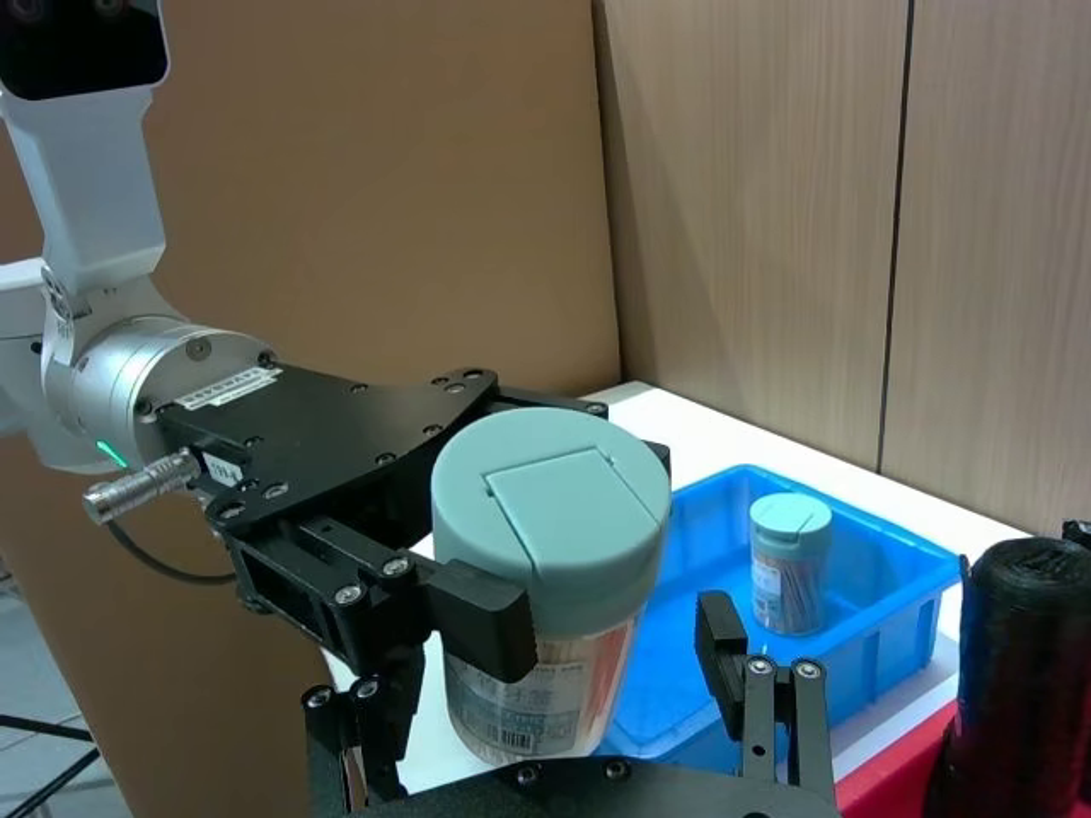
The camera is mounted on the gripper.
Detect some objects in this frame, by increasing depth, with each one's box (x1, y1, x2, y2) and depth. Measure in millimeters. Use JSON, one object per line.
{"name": "plastic jar with teal lid", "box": [431, 407, 670, 765], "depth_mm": 130}
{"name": "black plastic bag roll", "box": [924, 539, 1091, 818], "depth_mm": 237}
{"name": "red cloth", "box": [837, 702, 1091, 818], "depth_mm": 267}
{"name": "plastic jar with teal lid", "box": [750, 493, 832, 636], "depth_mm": 407}
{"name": "blue plastic bin", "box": [600, 465, 960, 770], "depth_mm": 422}

